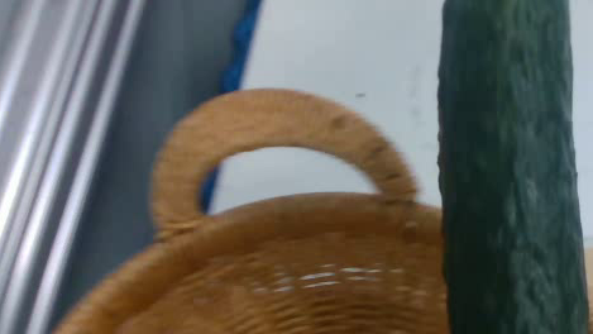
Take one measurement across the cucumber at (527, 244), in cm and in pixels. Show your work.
Physical span ≈ 2.7 cm
Endpoints: (445, 250), (582, 241)
Span in pixels = √((582 − 445)² + (250 − 241)²) = 137 px
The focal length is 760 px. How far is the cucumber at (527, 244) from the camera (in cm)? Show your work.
Depth = focal length × physical span / span in pixels = 760 × 2.7 / 137 = 15.0 cm
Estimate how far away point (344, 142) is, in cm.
28.4
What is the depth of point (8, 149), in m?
0.50
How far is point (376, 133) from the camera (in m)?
0.28
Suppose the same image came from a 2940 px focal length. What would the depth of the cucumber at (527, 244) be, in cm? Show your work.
Depth = focal length × physical span / span in pixels = 2940 × 2.7 / 137 = 57.9 cm
